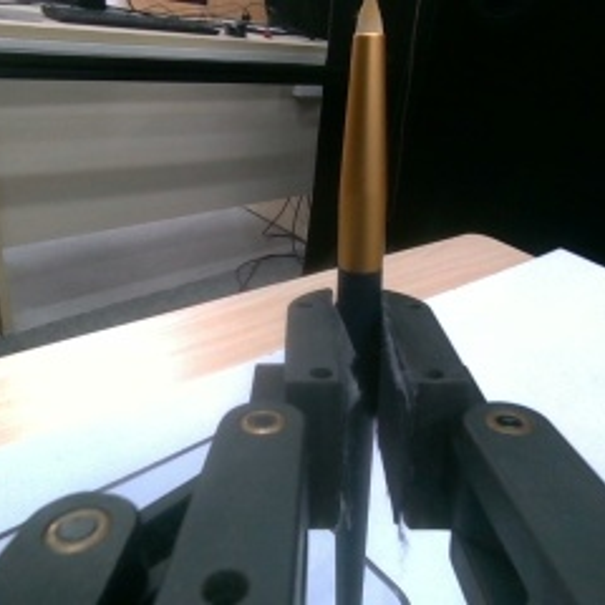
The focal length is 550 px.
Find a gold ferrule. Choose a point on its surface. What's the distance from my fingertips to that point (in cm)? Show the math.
Where the fingertips would meet: pixel (349, 338), depth ≈ 11.4 cm
Gold ferrule: pixel (364, 172), depth ≈ 9.5 cm
Ahead = object depth - fingertip depth = 9.5 - 11.4 = -1.9 cm
Right of the fingertips ≈ 0.1 cm
Down from the fingertips ≈ -3.0 cm
Total distance = sqrt(ahead^2 + right^2 + down^2) = sqrt((-1.9)^2 + 0.1^2 + (-3.0)^2) = 3.6 cm
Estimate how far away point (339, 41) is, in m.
1.23
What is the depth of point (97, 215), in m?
1.48
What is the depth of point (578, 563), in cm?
5.0
